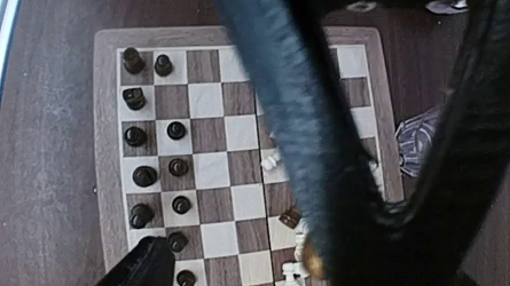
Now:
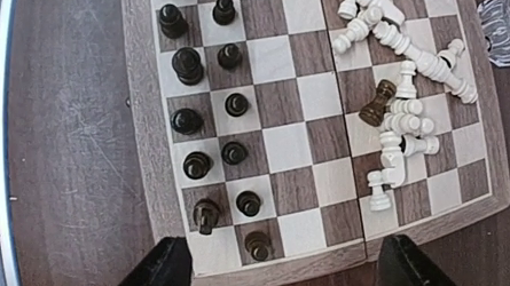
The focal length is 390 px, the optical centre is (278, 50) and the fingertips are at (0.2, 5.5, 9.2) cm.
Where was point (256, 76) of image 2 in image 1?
[199, 183]
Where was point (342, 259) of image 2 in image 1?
out of view
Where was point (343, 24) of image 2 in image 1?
[273, 145]
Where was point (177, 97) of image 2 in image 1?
[134, 194]
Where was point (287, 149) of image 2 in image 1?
[219, 241]
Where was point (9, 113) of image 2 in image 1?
out of view
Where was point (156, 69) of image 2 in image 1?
[119, 170]
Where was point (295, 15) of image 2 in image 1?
[234, 135]
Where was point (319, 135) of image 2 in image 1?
[245, 232]
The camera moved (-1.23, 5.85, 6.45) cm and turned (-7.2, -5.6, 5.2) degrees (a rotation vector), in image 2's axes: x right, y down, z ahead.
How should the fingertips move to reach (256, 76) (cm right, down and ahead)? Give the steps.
In image 1: (199, 183)
Lens distortion: too large to triangulate
Depth: about 26.2 cm
Right of the camera = (x - centre x) * depth / focal length = (256 - 278) * 26.2 / 390 = -1.5 cm
Down from the camera = (y - centre y) * depth / focal length = (76 - 50) * 26.2 / 390 = 1.7 cm
Offset = (right, down, depth) - fingertips = (-1.5, 1.7, 26.2) - (0.2, 5.5, 9.2) = (-1.7, -3.8, 17.0) cm
Between the fingers? no
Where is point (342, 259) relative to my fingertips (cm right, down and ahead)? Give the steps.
In image 1: out of view, so can't triangulate
Depth: about 24.6 cm
Right of the camera: about 4.5 cm
Down from the camera: about 14.8 cm
Offset = (right, down, depth) - fingertips = (4.5, 14.8, 24.6) - (0.2, 5.5, 9.2) = (4.3, 9.3, 15.4) cm
Between the fingers? no
